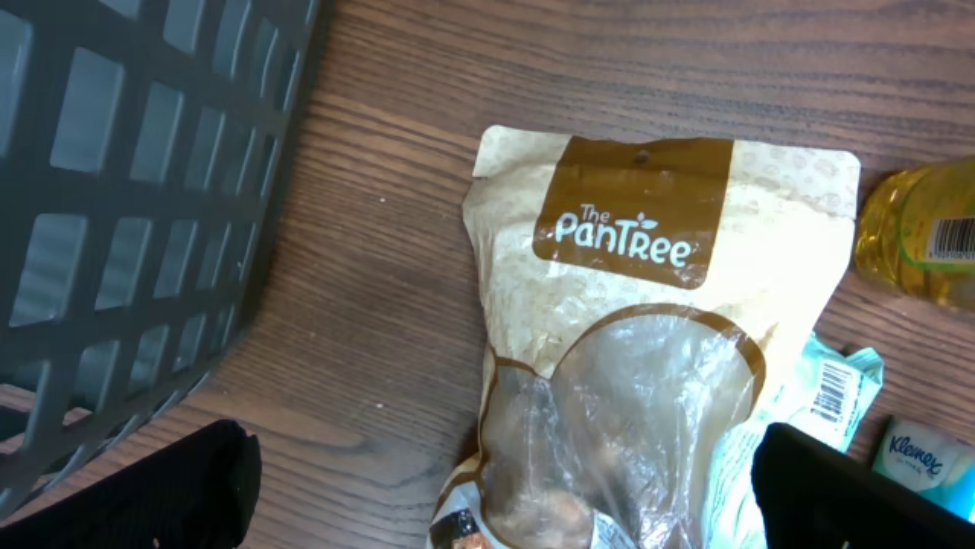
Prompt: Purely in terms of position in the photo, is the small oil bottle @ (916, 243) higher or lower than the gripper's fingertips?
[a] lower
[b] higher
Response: b

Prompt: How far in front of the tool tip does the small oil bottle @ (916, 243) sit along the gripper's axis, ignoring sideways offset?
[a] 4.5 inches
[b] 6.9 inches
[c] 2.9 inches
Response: a

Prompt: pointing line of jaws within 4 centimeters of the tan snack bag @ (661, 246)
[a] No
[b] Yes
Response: a

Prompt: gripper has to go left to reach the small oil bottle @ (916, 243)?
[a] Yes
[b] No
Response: b

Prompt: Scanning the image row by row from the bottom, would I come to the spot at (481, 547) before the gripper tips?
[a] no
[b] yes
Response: b

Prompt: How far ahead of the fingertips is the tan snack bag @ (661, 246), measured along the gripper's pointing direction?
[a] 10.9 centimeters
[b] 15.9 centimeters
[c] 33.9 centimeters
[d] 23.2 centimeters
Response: a

